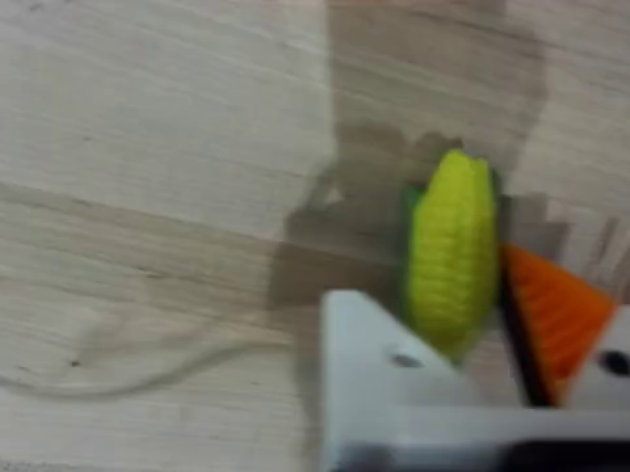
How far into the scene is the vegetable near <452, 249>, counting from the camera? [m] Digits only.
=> 0.175
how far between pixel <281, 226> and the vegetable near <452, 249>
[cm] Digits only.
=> 6.5
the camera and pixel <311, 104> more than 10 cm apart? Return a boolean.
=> true
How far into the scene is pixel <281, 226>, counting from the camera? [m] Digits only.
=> 0.184
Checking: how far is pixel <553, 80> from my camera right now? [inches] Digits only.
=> 6.6
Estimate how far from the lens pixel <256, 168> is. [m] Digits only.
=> 0.173
